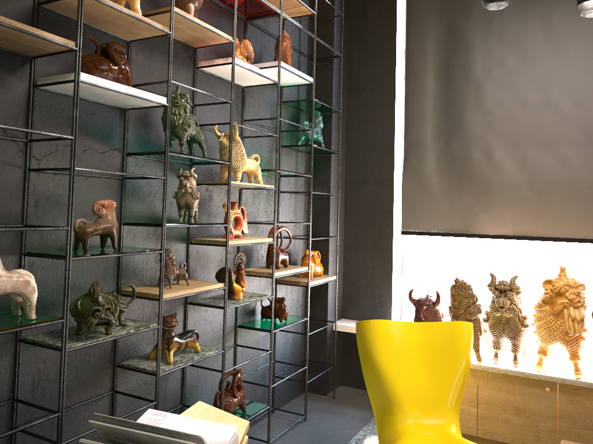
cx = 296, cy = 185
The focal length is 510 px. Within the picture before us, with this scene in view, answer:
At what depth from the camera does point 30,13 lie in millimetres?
2048

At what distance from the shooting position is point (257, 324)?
132 inches

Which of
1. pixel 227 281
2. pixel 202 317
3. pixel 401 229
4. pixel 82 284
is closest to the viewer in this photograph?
pixel 82 284

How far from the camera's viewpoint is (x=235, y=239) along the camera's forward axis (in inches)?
118

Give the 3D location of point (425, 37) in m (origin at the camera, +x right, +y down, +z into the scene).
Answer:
(1.05, -1.21, 4.17)

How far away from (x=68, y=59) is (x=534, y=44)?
3202mm

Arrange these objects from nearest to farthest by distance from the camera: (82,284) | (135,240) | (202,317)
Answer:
(82,284)
(135,240)
(202,317)

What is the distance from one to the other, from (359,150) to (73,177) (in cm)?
284

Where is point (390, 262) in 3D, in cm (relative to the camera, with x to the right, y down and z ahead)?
(77, 64, 420)

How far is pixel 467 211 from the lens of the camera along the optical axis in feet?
12.9

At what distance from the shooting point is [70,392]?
2.21m

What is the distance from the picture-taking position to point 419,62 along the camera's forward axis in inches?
165

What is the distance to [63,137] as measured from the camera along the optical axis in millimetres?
1870

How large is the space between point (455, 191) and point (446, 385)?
1704mm

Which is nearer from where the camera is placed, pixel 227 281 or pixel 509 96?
pixel 227 281

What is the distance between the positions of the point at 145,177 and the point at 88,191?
0.25 metres

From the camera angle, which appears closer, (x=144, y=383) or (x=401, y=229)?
(x=144, y=383)

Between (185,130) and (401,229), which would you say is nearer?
(185,130)

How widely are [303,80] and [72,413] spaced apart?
8.08 ft

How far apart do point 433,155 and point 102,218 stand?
8.97 ft

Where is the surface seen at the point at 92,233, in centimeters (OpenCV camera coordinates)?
(-83, 20, 209)

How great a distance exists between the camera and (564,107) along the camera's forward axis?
12.0 feet

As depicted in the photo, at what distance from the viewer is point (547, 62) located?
12.3 feet
